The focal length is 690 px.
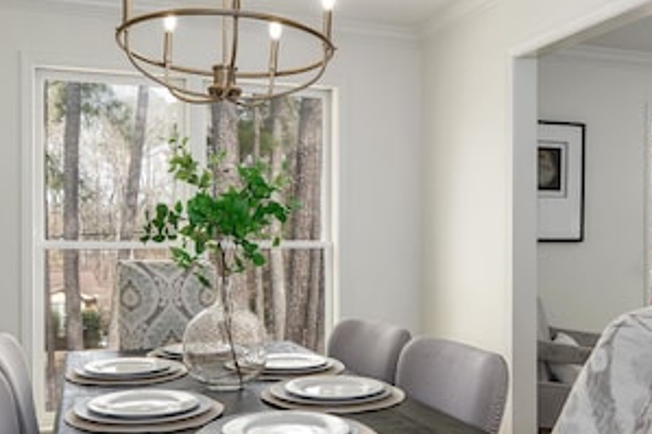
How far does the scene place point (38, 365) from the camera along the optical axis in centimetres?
352

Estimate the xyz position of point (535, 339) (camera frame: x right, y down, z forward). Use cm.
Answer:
(103, 61, 347)

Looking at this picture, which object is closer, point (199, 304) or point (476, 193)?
point (199, 304)

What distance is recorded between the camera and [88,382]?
7.00 ft

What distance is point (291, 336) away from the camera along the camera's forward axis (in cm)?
400

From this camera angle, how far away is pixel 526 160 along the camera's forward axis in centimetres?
343

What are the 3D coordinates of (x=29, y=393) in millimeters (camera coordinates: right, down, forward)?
(-965, 575, 2177)

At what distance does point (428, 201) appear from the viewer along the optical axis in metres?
4.14

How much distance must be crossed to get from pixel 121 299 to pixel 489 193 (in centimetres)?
189

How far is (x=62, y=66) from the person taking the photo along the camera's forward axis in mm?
3552

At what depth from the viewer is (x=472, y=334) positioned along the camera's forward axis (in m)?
3.69

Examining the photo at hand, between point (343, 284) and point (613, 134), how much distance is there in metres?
2.21

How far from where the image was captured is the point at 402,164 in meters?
4.18

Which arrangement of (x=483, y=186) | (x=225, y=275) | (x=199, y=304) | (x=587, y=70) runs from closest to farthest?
(x=225, y=275) → (x=199, y=304) → (x=483, y=186) → (x=587, y=70)

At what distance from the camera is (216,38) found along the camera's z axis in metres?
3.83

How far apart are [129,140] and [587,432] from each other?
326cm

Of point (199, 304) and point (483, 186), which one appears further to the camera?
point (483, 186)

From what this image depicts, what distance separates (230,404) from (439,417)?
0.57m

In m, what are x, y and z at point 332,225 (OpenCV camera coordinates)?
(0.03, 0.06, 4.08)

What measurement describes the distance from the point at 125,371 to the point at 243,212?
771mm

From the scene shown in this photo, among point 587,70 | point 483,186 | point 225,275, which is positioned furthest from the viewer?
point 587,70

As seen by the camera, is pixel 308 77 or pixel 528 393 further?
pixel 308 77

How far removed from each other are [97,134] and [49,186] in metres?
0.38
